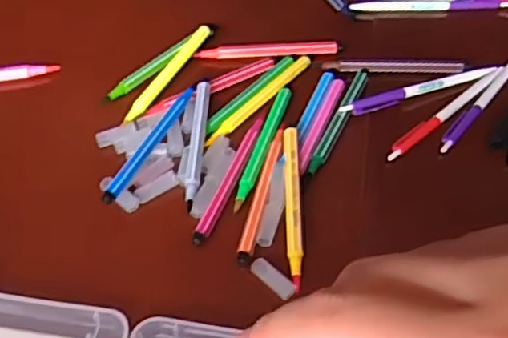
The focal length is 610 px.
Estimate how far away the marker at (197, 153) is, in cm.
44.3
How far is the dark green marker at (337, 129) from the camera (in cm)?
46.2
